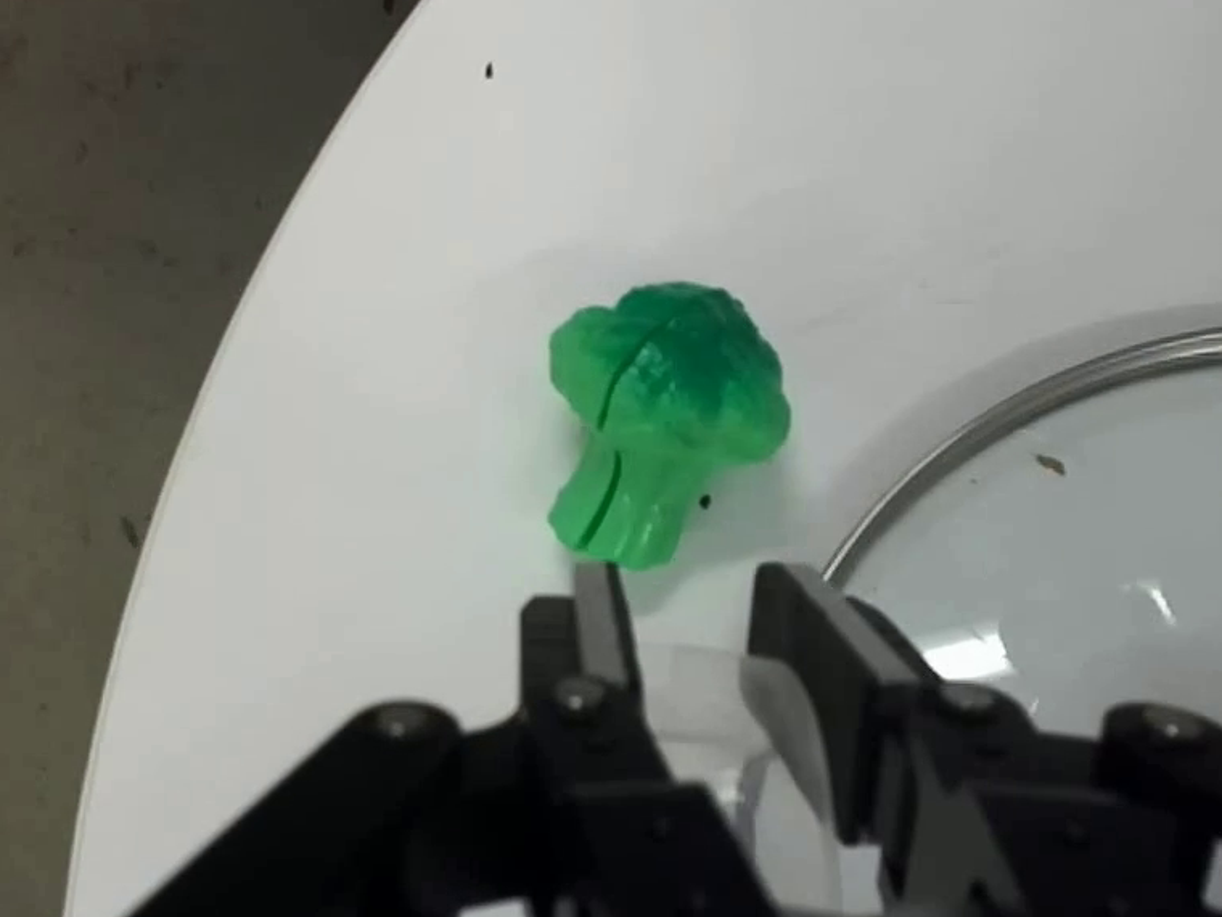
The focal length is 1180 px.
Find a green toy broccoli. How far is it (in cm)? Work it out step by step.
Position in the image: (672, 390)
Endpoints: (669, 282), (669, 562)
Size in the image = 562 - 282 = 280 px
Actual size: about 5.9 cm
Depth = focal length * actual size / size in the image = 1180 * 5.9 / 280 = 24.9 cm
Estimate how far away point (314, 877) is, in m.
0.098
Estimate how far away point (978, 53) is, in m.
0.299
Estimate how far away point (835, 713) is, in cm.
15.2
